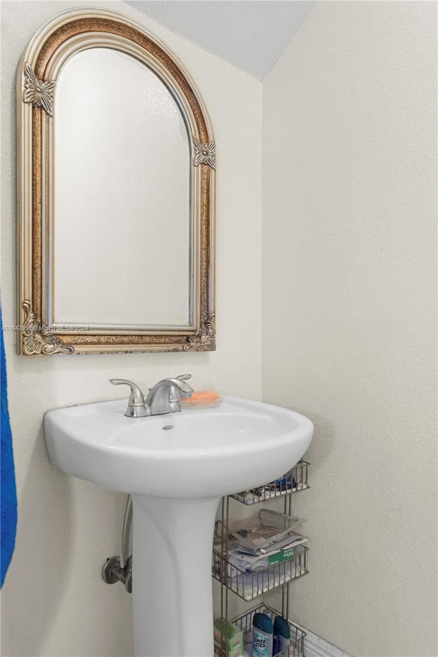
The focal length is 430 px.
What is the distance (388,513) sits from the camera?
1.13 m

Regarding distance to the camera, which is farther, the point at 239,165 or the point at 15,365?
the point at 239,165

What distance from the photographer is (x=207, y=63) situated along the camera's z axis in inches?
53.4

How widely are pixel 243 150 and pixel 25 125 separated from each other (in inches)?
28.6

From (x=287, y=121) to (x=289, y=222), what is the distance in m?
0.34

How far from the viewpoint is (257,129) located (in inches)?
58.5

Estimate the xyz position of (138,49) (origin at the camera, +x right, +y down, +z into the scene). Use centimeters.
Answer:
(-22, -76, 117)

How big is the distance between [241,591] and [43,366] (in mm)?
801

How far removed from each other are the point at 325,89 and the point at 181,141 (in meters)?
0.47

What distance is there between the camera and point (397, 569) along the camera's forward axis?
3.64 ft

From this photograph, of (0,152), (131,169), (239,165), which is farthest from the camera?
(239,165)

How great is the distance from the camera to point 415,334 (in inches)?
42.4

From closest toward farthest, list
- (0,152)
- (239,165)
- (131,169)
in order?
(0,152), (131,169), (239,165)

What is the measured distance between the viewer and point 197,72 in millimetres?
1332

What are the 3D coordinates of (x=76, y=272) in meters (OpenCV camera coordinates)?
(-0.36, -0.14, 1.07)

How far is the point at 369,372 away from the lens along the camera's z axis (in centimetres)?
118

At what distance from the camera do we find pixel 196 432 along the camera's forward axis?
1089 mm

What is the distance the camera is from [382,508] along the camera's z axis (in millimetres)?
1146

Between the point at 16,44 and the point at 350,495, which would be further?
the point at 350,495

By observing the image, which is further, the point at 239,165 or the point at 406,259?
the point at 239,165

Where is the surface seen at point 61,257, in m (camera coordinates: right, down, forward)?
(-0.38, -0.17, 1.04)

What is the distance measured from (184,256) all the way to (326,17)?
0.84m

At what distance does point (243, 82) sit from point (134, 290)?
32.9 inches
